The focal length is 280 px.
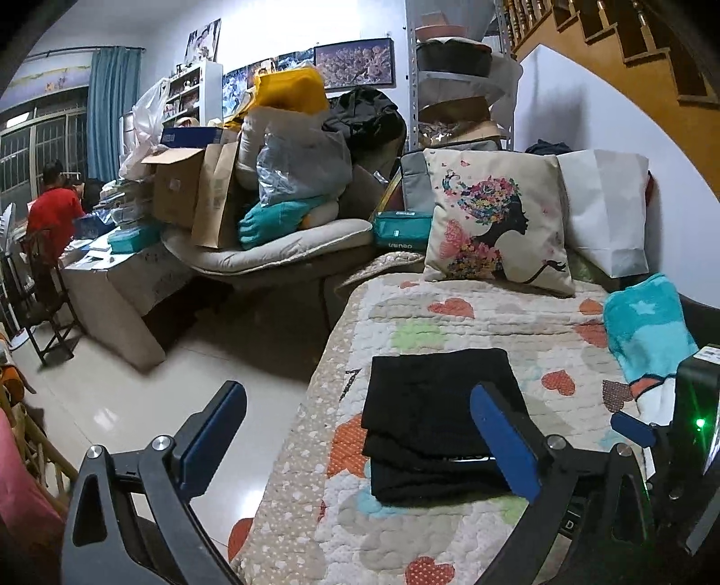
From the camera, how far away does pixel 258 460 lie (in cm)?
60.8

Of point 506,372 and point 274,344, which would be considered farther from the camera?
point 274,344

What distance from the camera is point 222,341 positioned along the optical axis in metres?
1.030

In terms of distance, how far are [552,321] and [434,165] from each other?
474 mm

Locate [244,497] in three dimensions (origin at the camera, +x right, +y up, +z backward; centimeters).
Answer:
(-28.2, -47.8, -51.2)

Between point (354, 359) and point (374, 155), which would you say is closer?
point (354, 359)

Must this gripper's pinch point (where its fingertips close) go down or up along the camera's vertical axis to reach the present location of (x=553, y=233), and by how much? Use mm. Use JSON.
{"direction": "up", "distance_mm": 197}

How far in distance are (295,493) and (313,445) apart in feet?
0.230

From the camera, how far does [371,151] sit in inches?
40.95

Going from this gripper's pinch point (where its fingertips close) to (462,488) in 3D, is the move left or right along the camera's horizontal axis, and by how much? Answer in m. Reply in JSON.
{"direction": "right", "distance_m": 0.101}

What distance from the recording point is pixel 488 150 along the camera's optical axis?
75.7 cm

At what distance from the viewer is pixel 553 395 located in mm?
322

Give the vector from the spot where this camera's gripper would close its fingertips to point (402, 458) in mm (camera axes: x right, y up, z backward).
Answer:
(44, -118, -108)

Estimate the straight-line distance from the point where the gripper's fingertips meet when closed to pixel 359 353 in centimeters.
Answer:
31.7

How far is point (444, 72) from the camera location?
0.717 meters

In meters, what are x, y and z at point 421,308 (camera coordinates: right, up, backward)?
(0.122, -0.010, -0.532)

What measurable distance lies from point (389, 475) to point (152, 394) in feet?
3.127

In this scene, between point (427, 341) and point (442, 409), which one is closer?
point (442, 409)

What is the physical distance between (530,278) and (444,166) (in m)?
0.348

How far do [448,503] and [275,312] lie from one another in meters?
1.101

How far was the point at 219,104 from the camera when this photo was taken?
2024 millimetres

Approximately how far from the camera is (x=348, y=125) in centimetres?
96.8

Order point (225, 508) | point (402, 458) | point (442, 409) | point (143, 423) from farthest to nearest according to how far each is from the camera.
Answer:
1. point (143, 423)
2. point (225, 508)
3. point (442, 409)
4. point (402, 458)

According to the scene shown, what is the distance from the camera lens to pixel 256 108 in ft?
2.191

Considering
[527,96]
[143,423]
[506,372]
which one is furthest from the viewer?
[527,96]

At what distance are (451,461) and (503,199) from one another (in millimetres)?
558

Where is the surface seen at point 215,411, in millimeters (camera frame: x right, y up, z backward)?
(-52, -39, -85)
